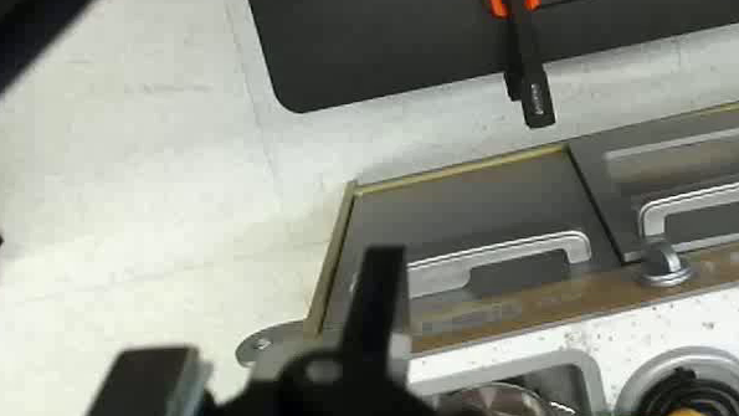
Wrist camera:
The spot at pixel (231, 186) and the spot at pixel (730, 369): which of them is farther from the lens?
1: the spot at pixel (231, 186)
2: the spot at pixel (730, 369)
1
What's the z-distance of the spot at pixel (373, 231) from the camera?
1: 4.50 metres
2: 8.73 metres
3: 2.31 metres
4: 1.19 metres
4
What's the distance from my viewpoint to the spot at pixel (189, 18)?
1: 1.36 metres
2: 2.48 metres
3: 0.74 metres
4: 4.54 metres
1
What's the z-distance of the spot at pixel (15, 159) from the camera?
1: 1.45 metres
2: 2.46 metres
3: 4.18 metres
1
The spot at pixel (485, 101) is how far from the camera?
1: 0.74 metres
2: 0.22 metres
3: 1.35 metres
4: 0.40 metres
3
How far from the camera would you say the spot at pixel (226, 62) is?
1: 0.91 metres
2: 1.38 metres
2
